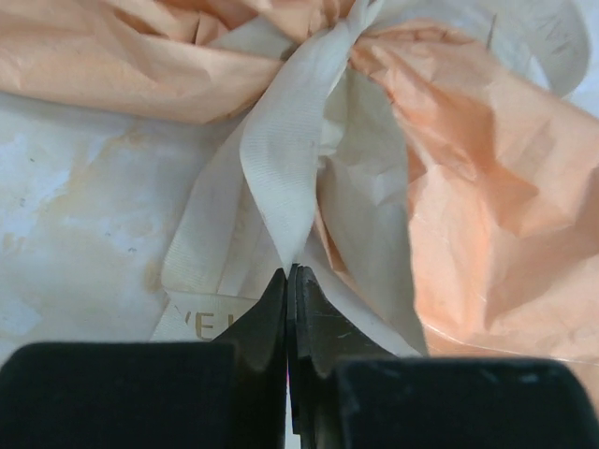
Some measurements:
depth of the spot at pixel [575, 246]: 5.9in
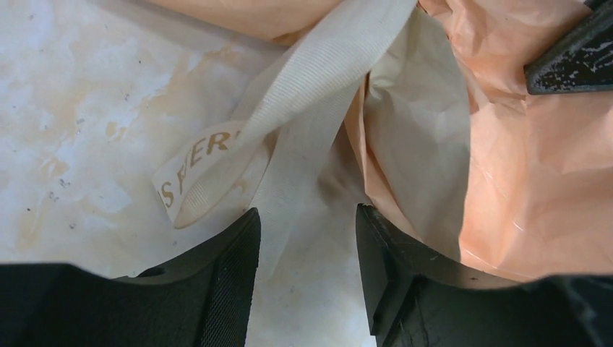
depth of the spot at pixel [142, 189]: 5.6in
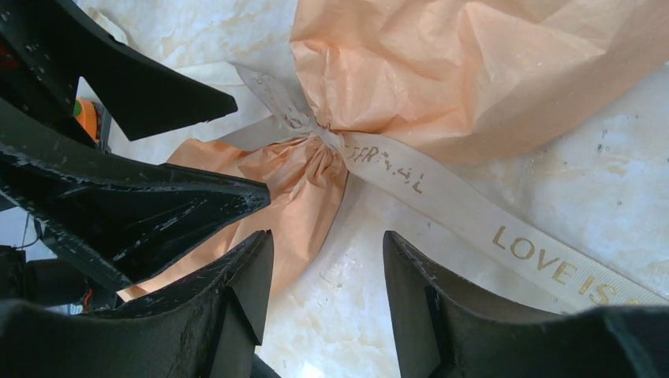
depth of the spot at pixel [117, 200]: 5.7in
